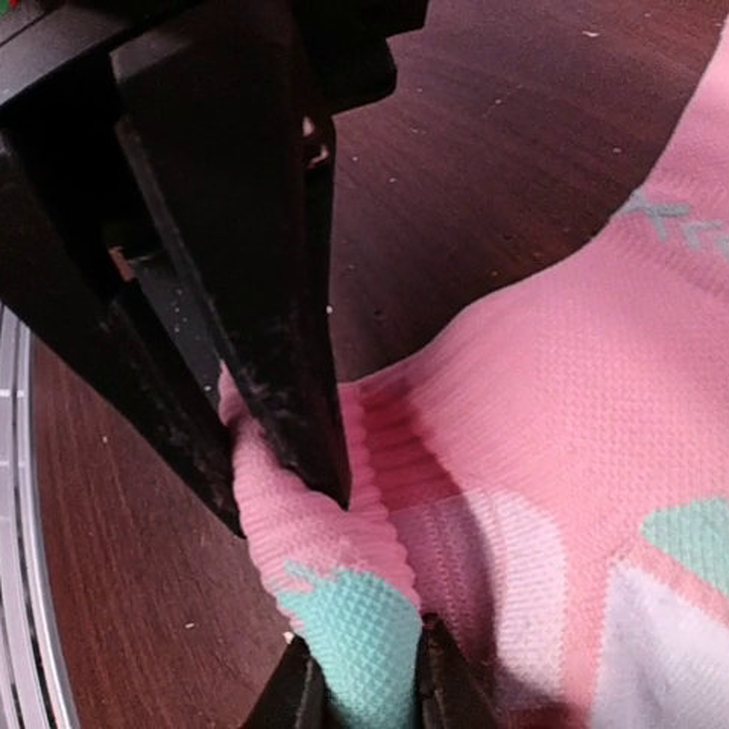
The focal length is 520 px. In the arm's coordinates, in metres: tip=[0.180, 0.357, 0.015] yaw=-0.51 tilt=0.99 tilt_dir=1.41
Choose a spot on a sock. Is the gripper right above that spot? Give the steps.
Sock: pixel (602, 471)
Going straight down, the gripper lands at: (377, 637)
Gap right in the picture ≈ 0.046 m
Gap up in the picture ≈ 0.026 m
Picture right, in the arm's axes = (cos(yaw), sin(yaw)) = (cos(-0.51), sin(-0.51)) = (0.873, -0.488)
Picture up, in the arm's axes = (-sin(yaw), cos(yaw)) = (0.488, 0.873)
Move = gap right × picture right + gap up × picture up = 0.046 × (0.873, -0.488) + 0.026 × (0.488, 0.873) = (0.053, 0.000) m
Goal = tip + move = (0.180, 0.357) + (0.053, 0.000) = (0.233, 0.357) m
Length of the move = √(0.053² + 0.000²) = 0.053 m
Lined up (within 0.02 m)? 0.053 ≥ 0.02, so no
